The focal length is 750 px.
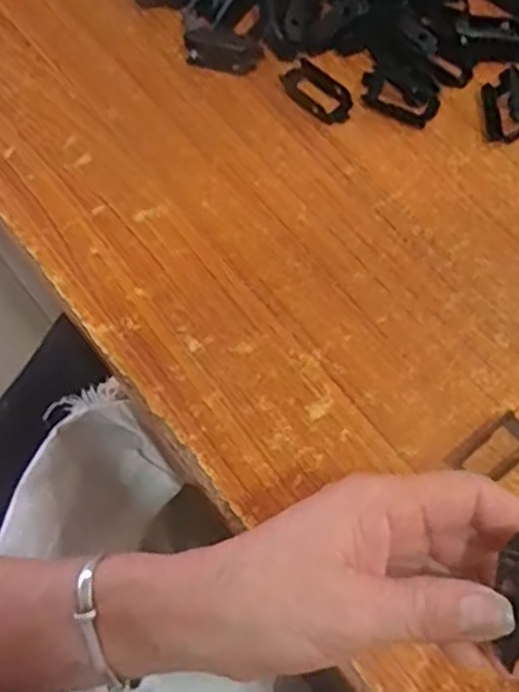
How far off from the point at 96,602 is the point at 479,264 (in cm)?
28.0

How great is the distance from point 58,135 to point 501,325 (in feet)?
0.968

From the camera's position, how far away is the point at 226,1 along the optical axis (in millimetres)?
493

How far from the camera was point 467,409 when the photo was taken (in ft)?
1.271

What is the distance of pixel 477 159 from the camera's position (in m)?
0.461

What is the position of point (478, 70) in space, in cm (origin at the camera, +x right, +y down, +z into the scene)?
(13.9, -17.4, 48.7)

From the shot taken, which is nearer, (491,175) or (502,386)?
(502,386)

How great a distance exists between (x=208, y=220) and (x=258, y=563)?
9.38 inches

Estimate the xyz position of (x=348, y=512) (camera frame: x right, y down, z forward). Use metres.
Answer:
(0.033, 0.061, 0.271)

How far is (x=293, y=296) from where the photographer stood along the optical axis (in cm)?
42.2

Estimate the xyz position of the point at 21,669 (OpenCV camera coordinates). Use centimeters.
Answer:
(-9.2, 12.5, 28.3)

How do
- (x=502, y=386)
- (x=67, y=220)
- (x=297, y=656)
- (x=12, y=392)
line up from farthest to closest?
(x=12, y=392) > (x=67, y=220) > (x=502, y=386) > (x=297, y=656)

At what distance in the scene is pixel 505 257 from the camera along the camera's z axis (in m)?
0.430

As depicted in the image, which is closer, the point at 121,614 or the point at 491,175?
the point at 121,614

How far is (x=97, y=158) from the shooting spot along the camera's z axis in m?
0.472

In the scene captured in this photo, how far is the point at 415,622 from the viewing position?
25.9 centimetres

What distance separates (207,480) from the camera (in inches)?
14.90

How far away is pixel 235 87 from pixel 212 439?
0.241 meters

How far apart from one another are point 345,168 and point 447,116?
75mm

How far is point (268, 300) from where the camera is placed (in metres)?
0.422

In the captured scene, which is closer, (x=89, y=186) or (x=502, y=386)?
(x=502, y=386)

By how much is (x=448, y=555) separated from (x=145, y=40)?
0.394 metres

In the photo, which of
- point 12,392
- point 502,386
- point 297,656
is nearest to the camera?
point 297,656
